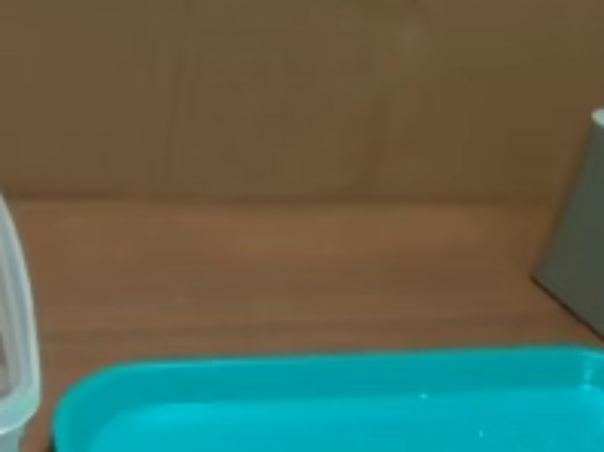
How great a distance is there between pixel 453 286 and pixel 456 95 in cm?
14.9

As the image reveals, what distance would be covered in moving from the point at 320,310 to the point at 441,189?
203 millimetres

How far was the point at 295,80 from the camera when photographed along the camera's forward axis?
631mm

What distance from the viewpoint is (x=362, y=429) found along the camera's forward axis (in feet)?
1.402

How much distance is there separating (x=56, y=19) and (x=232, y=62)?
10.9 cm

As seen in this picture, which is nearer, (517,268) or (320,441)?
(320,441)

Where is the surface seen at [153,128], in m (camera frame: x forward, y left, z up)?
(0.614, 0.093, 0.059)

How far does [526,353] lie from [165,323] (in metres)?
0.178

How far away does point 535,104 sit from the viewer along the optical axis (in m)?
0.695

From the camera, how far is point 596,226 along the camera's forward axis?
0.567m

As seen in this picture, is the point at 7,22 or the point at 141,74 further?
the point at 141,74

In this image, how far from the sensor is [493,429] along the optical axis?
0.445 meters

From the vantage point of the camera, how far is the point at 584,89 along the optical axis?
2.304ft

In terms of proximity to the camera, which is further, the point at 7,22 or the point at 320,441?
the point at 7,22

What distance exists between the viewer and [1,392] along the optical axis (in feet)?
0.863

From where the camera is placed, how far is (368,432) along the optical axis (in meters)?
0.426

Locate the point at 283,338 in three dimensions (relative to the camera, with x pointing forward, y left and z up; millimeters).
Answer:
(497, 10, -57)

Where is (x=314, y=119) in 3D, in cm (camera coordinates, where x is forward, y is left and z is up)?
(64.6, -0.6, 6.6)

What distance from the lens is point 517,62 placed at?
67.6cm

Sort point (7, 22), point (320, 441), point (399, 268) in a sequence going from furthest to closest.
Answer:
point (399, 268) > point (7, 22) > point (320, 441)

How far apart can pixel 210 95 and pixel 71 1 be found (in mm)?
102

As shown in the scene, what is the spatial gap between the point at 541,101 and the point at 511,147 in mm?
36

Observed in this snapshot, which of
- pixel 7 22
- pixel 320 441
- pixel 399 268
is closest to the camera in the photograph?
pixel 320 441
